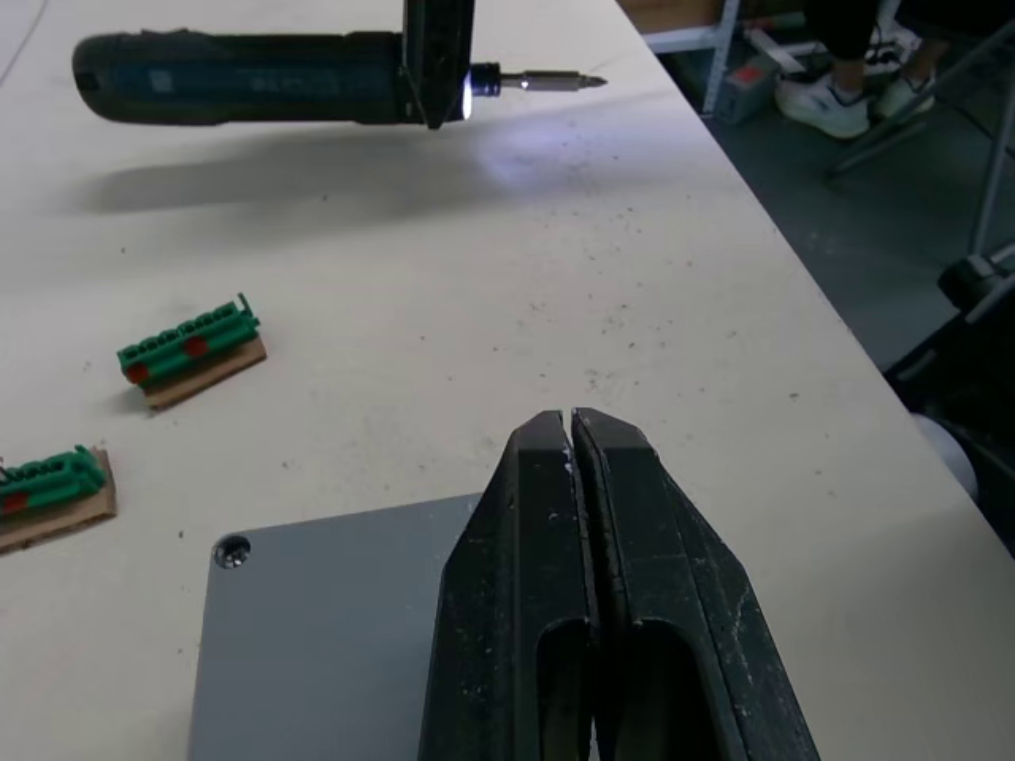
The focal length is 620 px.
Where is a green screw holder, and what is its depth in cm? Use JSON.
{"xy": [216, 332], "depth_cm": 22.6}
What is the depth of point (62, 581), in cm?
19.1
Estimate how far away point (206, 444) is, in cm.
22.0
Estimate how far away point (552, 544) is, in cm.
6.5
